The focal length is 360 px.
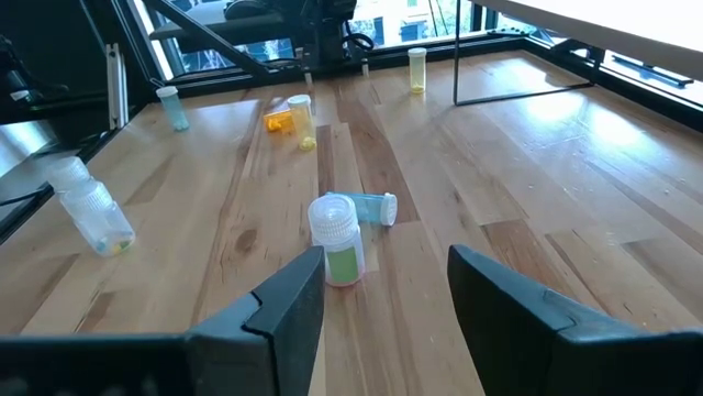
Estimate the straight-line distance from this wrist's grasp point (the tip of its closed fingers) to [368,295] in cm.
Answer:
14.8

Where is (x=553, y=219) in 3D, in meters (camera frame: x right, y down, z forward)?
(0.160, 0.017, 0.291)

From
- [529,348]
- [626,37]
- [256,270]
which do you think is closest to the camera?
[529,348]

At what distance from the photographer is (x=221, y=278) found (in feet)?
0.910

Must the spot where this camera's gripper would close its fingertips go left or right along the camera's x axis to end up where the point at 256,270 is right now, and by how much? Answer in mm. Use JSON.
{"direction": "left", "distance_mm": 91}

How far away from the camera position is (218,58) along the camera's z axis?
0.720m

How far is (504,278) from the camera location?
81 mm

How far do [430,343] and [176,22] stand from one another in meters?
0.653

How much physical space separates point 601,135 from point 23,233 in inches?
24.41

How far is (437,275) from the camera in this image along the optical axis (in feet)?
0.839

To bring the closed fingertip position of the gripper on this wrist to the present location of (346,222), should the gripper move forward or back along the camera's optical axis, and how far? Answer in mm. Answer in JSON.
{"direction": "forward", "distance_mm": 121}

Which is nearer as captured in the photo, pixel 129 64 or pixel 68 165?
pixel 68 165

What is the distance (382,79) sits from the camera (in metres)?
0.624

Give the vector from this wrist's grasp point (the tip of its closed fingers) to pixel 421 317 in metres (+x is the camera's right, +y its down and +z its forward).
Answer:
(0.030, 0.058, 0.120)

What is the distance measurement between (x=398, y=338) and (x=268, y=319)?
0.175 m

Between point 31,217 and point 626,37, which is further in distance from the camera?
point 31,217

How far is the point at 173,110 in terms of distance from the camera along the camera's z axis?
52.9cm

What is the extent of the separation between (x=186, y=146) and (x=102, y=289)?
25.3 centimetres

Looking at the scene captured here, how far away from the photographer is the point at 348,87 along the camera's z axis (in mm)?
611

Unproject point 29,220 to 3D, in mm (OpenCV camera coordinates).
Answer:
(-354, 23, 378)

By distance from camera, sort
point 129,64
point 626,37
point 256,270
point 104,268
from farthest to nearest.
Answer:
point 129,64
point 104,268
point 256,270
point 626,37

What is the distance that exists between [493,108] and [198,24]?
0.511 metres

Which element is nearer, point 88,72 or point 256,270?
point 256,270

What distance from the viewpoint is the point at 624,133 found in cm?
39.0

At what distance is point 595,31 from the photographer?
215 millimetres

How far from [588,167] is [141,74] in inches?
27.69

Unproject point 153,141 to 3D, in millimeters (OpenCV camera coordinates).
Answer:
(-300, -85, 517)
